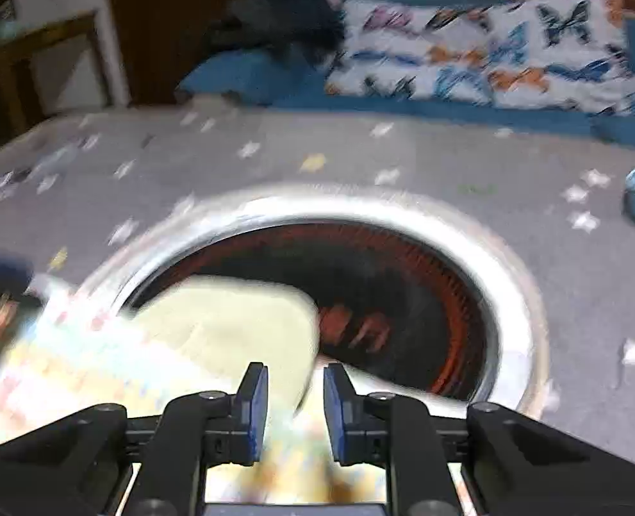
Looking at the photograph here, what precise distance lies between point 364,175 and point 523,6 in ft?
5.204

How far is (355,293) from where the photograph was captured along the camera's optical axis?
299 millimetres

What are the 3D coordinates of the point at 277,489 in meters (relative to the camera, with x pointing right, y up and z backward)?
(-0.015, -0.094, -0.178)

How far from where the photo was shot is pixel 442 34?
163.4 cm

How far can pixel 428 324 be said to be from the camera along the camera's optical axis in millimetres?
271

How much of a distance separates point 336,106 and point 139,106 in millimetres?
1558

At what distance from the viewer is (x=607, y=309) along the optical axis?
25.9cm

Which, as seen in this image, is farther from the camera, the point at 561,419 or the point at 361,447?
the point at 561,419

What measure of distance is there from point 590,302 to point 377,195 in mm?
193

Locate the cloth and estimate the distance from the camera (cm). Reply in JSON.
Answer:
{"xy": [50, 380], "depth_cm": 21.8}

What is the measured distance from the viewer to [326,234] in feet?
1.166

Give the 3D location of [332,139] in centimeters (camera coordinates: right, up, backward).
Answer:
(1.6, 12.6, -49.9)

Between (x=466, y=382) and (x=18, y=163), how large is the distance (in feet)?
2.029

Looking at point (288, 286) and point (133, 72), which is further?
point (133, 72)

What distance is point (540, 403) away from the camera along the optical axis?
0.211m

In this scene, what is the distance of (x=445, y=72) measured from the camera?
1606 millimetres

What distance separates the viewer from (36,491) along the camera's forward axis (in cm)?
5.3

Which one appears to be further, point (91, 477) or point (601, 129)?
point (601, 129)
